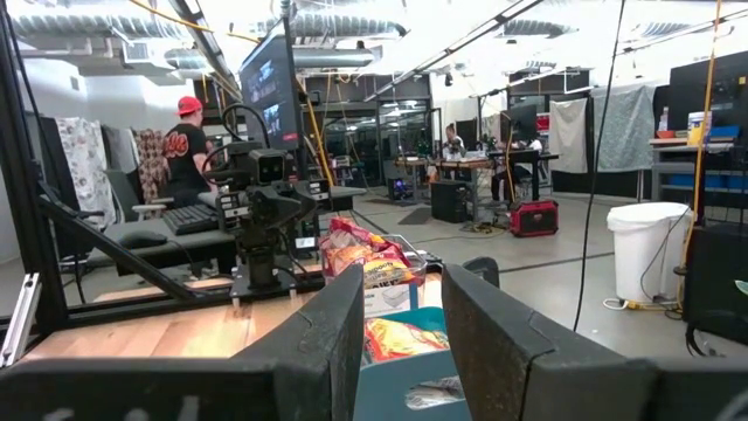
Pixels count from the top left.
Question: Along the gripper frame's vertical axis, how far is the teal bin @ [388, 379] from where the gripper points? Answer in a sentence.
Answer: In gripper coordinates, the vertical correction needed to align with the teal bin @ [388, 379] is 6.0 inches down.

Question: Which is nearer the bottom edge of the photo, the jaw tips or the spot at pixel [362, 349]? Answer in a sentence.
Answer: The spot at pixel [362, 349] is nearer the bottom of the photo than the jaw tips.

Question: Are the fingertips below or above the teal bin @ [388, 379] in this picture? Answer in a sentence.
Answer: In the picture, the fingertips are above the teal bin @ [388, 379].

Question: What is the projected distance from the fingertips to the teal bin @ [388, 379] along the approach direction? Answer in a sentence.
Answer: The teal bin @ [388, 379] lies ahead of the gripper tips, along the gripper axis, by 4.6 inches.

